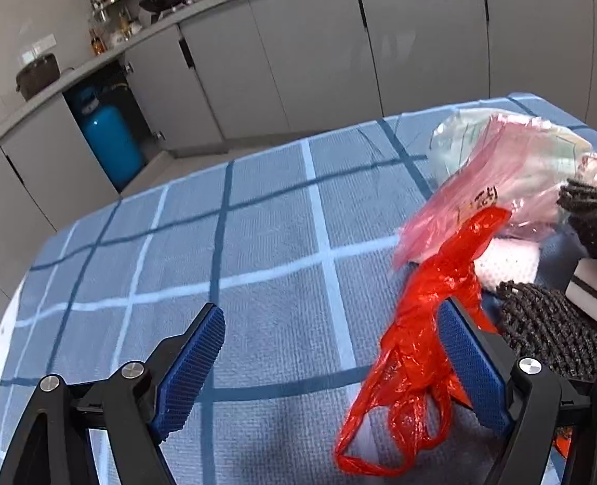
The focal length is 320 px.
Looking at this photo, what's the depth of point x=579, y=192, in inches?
Around 4.9 inches.
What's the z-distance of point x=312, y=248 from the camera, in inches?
Roughly 10.7 inches.
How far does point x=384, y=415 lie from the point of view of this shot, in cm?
About 16.4 centimeters.
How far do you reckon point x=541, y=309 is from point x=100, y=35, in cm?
Estimated: 244.9 centimeters.
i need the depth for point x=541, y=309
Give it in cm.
Roughly 14.0 centimeters.
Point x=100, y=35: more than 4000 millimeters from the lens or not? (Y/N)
N.
